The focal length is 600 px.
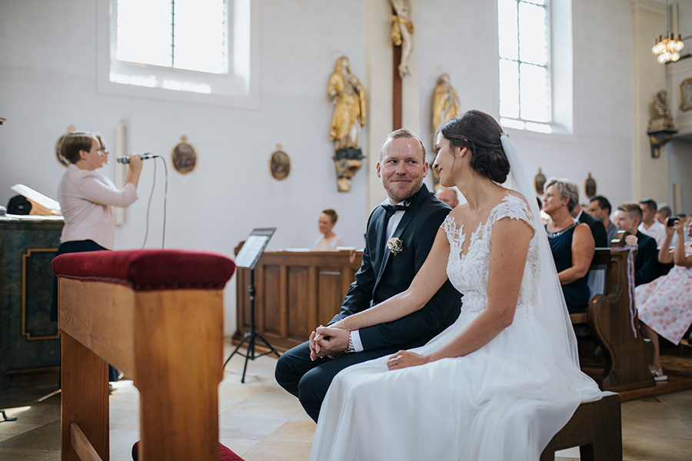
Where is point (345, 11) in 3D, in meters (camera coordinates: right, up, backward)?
(-0.01, 3.37, -9.15)

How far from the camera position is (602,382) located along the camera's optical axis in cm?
423

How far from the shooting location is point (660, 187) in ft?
41.5

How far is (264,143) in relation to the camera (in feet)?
27.7

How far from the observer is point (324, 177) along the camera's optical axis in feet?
29.3

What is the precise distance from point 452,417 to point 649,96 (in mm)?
12843

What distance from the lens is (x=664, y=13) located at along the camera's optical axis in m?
12.8

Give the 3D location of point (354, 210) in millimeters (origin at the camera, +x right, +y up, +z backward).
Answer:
(124, 313, -9164)

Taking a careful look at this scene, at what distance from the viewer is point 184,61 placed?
8.50 m

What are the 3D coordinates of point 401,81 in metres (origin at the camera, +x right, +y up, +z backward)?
(0.89, 2.37, -9.50)

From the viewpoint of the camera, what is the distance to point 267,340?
6602 mm

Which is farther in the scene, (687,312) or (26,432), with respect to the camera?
(687,312)

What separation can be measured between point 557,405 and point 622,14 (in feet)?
41.5

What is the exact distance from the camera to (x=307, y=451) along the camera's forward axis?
3205 mm

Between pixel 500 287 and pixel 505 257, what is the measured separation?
0.35 ft

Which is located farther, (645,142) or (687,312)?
(645,142)

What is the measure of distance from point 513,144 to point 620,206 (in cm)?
453

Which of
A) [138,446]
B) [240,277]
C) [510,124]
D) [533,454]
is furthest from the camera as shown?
[510,124]

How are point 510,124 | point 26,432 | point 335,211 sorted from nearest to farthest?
point 26,432, point 335,211, point 510,124

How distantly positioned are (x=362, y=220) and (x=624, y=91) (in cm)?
693

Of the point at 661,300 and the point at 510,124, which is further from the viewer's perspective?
the point at 510,124

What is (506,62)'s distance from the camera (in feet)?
37.9

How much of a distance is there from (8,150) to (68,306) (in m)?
5.46
